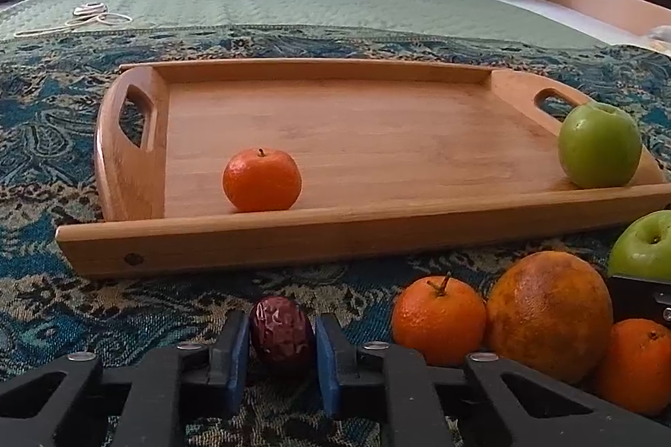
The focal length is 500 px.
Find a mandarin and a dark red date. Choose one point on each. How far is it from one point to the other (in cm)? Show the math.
Mandarin: at (262, 179), depth ≈ 22.5 cm
Dark red date: at (282, 334), depth ≈ 13.8 cm
Offset in the image plane ≈ 4.9 cm
Depth offset = 22.5 - 13.8 = 8.7 cm
Distance = sqrt(offset in the image plane^2 + depth offset^2) = sqrt(4.9^2 + 8.7^2) = 10.0 cm
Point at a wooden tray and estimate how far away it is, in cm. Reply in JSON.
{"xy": [354, 236], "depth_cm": 21.1}
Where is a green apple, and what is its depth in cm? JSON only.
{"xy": [599, 144], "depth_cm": 25.2}
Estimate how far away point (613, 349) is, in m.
0.14
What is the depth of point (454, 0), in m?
1.16
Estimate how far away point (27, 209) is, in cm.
23.9
